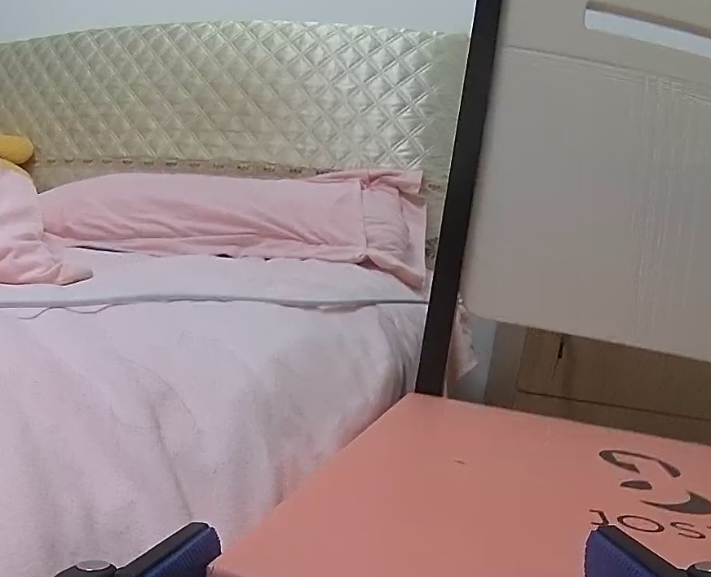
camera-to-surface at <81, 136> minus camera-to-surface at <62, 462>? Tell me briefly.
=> It's 44.4 inches deeper.
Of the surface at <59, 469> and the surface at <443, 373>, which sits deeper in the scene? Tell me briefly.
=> The surface at <443, 373>.
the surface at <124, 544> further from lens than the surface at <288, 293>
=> no
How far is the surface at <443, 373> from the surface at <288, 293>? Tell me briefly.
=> That's roughly 5.3 inches.
